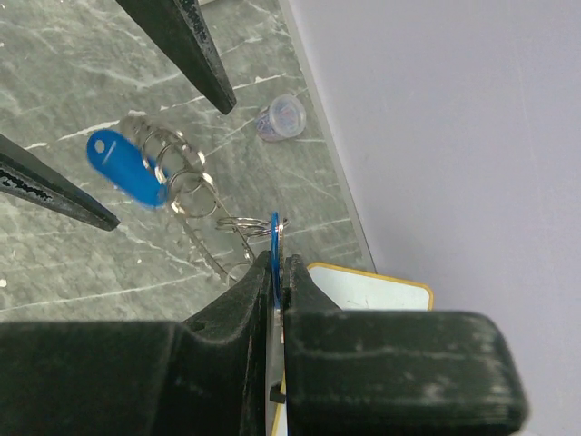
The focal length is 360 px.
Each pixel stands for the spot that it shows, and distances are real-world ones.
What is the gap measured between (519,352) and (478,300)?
0.10m

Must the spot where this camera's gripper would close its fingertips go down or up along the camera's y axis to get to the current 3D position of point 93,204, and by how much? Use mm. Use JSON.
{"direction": "up", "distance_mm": 21}

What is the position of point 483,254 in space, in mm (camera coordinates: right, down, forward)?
(279, 59, 532)

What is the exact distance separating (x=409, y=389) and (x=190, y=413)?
20 mm

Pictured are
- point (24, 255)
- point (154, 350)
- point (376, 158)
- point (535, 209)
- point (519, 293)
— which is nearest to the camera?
point (154, 350)

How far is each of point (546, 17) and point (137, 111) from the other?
0.46 m

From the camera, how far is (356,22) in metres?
0.52

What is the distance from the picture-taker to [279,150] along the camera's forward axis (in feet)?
1.85

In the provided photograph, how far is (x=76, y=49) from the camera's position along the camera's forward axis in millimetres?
395

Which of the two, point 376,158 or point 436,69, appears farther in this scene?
point 376,158

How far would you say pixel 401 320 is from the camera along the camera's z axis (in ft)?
0.11

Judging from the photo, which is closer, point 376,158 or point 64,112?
point 64,112

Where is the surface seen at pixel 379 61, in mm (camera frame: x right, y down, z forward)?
(120, -226, 522)

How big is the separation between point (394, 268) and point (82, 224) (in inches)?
20.61

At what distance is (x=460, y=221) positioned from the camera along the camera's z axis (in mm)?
538

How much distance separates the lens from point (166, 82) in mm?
455

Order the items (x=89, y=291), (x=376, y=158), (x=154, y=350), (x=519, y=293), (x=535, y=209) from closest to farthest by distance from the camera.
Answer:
(x=154, y=350)
(x=89, y=291)
(x=535, y=209)
(x=519, y=293)
(x=376, y=158)

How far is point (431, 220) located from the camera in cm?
57.6

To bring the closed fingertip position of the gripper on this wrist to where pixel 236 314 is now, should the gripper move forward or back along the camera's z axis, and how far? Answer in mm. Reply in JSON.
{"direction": "back", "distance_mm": 68}

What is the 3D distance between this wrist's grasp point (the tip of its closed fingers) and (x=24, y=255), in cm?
35.6

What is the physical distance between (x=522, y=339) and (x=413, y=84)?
1.358ft

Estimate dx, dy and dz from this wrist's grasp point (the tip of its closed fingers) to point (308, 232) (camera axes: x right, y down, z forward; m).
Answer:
(0.021, 0.011, 0.452)

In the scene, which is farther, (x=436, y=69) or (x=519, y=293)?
(x=519, y=293)

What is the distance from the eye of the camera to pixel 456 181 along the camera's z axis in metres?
0.52

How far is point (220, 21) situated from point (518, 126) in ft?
1.37

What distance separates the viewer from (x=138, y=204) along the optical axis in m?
0.44

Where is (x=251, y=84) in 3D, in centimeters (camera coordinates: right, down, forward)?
(-6.8, -19.5, 53.2)
